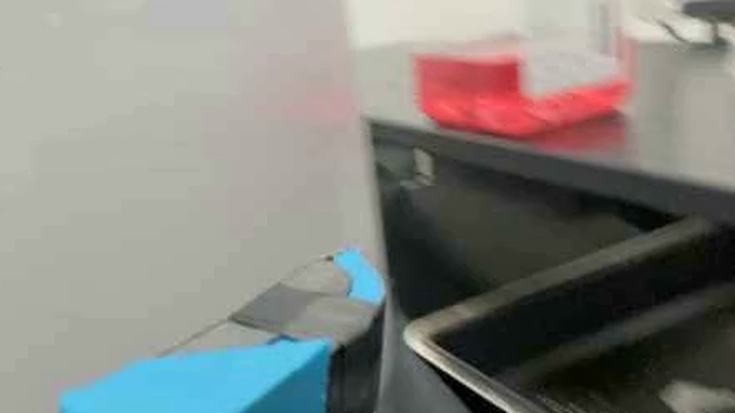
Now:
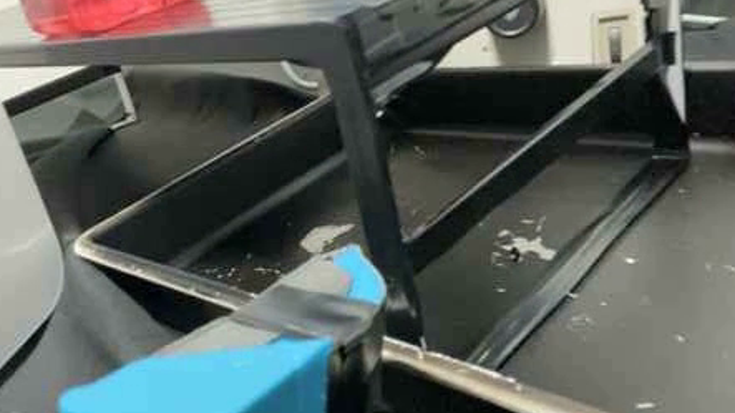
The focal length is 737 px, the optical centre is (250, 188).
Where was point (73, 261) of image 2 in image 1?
[404, 352]
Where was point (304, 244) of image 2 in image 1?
[674, 402]
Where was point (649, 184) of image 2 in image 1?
out of view
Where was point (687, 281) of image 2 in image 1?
out of view
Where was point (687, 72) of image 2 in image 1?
out of view
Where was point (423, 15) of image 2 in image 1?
out of view
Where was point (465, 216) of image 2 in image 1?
out of view
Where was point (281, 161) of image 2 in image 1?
[640, 287]
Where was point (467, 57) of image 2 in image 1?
out of view
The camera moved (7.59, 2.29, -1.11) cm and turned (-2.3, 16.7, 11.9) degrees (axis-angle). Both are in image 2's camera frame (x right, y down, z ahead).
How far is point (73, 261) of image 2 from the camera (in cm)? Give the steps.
Match in image 1: (404, 352)
Lens distortion: small
Corrected for the turn = (404, 352) rotated by (2.3, -16.7, -11.9) degrees = (214, 306)
Parallax in x = 214 - 73 = 141 px
Pixels from centre = 214 - 250 = -36 px
Depth = (focal length · move right - pixels from centre · move ahead) / parallax = (737 · 7.59 - (-36) · (-1.11)) / 141 = (5593.83 - 39.96) / 141 = 5553.87 / 141 = 39.4 cm
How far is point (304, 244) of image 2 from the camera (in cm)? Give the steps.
Match in image 1: (674, 402)
Lens distortion: too large to triangulate
Estimated depth ≈ 42.4 cm
